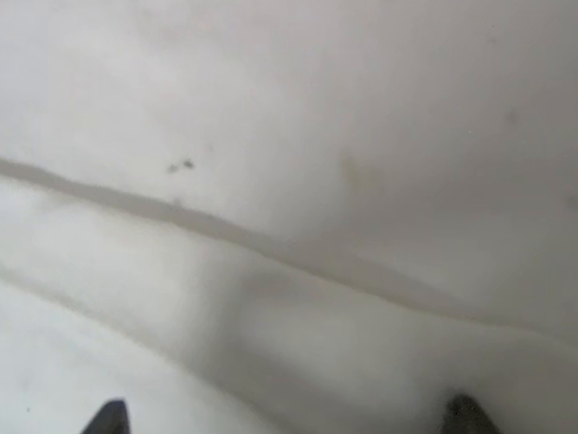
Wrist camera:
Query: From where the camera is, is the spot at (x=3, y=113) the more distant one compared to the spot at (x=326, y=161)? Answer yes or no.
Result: Yes
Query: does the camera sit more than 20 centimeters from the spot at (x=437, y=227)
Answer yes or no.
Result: No
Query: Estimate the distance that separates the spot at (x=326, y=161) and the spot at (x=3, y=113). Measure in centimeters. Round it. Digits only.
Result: 8
